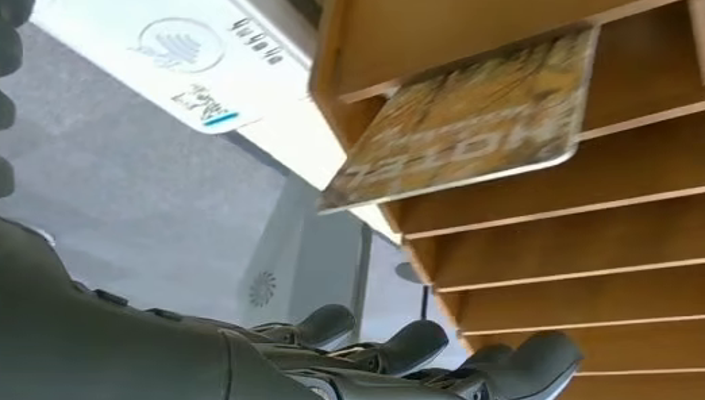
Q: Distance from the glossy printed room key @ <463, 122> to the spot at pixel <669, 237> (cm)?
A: Somewhere around 9.1 centimeters.
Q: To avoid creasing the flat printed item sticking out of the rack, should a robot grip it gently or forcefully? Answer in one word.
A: Gently
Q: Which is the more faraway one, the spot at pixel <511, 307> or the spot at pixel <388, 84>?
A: The more distant is the spot at pixel <511, 307>.
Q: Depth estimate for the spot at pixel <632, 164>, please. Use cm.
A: About 16.2 centimeters.
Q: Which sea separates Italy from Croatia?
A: The Adriatic Sea
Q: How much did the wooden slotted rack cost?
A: The photo can't show what the rack cost.
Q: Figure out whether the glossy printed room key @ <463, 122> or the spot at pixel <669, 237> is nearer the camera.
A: The glossy printed room key @ <463, 122>.
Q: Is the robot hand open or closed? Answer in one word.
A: Open
